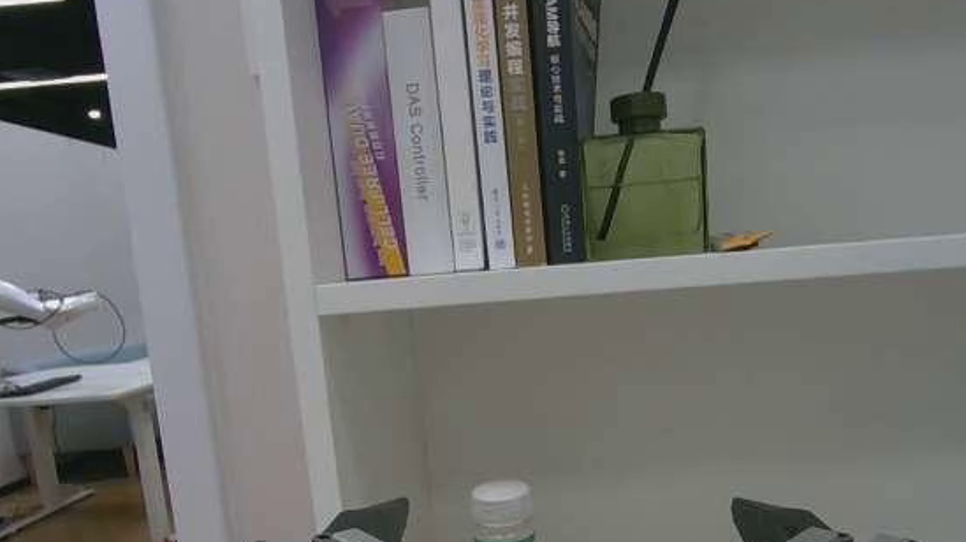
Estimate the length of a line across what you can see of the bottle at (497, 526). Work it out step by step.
True size ≈ 3.6 cm
Opposite edges: (475, 529), (531, 524)
Size in the image = √((531 − 475)² + (529 − 524)²) = 56 px
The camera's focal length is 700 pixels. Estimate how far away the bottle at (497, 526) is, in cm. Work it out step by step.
Distance from the camera = focal length × true size ÷ size in the image = 700 × 3.6 ÷ 56 = 45.0 cm
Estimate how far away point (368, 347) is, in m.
0.508
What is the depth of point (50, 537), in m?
3.046
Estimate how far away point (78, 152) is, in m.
4.265
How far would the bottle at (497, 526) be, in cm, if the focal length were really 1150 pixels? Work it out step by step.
Distance from the camera = focal length × true size ÷ size in the image = 1150 × 3.6 ÷ 56 = 73.9 cm
